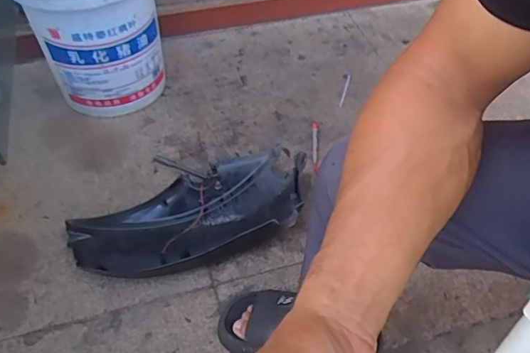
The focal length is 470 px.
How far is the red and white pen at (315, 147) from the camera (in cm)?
105.6
